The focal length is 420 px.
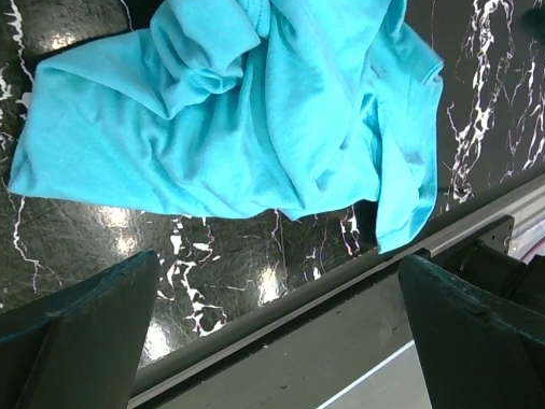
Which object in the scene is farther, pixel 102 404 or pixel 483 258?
pixel 483 258

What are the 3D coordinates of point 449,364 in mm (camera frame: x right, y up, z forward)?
(45, -41, 105)

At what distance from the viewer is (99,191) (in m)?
0.235

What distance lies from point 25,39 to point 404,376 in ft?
1.760

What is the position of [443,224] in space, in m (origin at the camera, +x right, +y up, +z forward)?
(0.197, -0.023, 0.478)

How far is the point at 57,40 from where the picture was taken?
21.1 cm

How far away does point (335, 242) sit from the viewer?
37.9 cm

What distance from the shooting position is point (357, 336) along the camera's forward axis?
443mm

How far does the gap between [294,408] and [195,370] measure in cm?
13.3

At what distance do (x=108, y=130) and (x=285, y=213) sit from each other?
0.480ft

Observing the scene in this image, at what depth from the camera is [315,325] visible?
0.400m

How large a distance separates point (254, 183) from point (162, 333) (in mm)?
137

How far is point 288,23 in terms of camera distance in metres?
0.211

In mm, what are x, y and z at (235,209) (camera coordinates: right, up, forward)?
(-23, -3, 265)

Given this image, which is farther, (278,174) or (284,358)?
(284,358)

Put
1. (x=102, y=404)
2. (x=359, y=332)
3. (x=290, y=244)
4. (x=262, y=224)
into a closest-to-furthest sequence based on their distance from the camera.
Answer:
(x=102, y=404) → (x=262, y=224) → (x=290, y=244) → (x=359, y=332)

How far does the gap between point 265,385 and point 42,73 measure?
0.311m

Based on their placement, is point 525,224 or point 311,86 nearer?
point 311,86

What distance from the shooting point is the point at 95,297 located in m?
0.101

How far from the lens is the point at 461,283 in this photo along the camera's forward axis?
109 millimetres

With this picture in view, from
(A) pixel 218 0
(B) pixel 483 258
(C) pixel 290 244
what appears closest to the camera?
(A) pixel 218 0

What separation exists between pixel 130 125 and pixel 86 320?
147mm

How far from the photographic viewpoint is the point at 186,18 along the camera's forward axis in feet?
0.608
